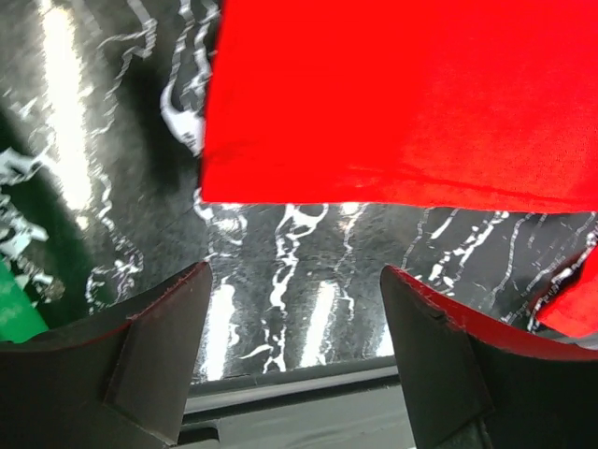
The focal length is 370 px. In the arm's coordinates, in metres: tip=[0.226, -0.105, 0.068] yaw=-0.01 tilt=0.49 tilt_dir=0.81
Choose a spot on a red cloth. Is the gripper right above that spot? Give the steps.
Red cloth: pixel (458, 103)
Spot straight below the gripper: (259, 210)
Error right in the image ≈ 0.115 m
Error up in the image ≈ 0.052 m
Image right, in the arm's axes = (cos(yaw), sin(yaw)) = (cos(-0.01), sin(-0.01)) = (1.000, -0.010)
Image up, in the arm's axes = (-sin(yaw), cos(yaw)) = (0.010, 1.000)
Move = error right · image right + error up · image up = 0.115 · (1.000, -0.010) + 0.052 · (0.010, 1.000) = (0.116, 0.051) m
New position = tip + move = (0.226, -0.105) + (0.116, 0.051) = (0.342, -0.054) m
Distance to move = √(0.116² + 0.051²) = 0.127 m
Lined up (within 0.02 m)? 0.127 ≥ 0.02, so no
